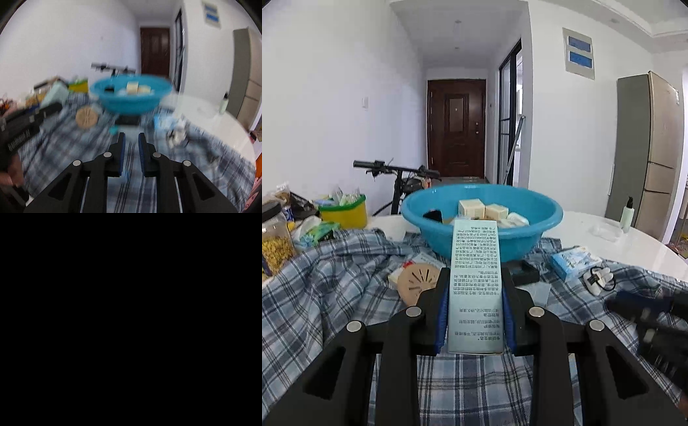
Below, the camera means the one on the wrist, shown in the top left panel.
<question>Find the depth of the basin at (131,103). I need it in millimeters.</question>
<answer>Roughly 302 mm</answer>
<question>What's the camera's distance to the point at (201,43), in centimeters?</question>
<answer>Roughly 97.8 cm</answer>
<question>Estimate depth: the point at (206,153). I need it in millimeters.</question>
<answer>Roughly 186 mm</answer>
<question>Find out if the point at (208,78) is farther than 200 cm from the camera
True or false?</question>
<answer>False</answer>
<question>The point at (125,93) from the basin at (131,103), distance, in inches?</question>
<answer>Roughly 6.7 in</answer>
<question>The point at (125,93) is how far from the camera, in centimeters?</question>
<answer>Roughly 46.2 cm</answer>
